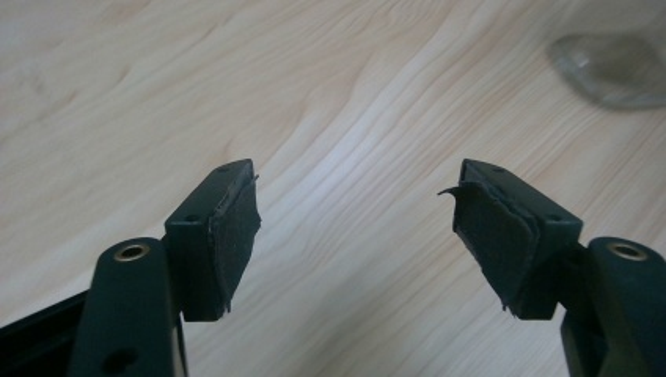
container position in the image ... column 607, row 71
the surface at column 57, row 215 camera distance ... 6.6 inches.
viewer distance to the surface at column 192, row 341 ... 5.4 inches.
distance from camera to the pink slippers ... Not in frame.
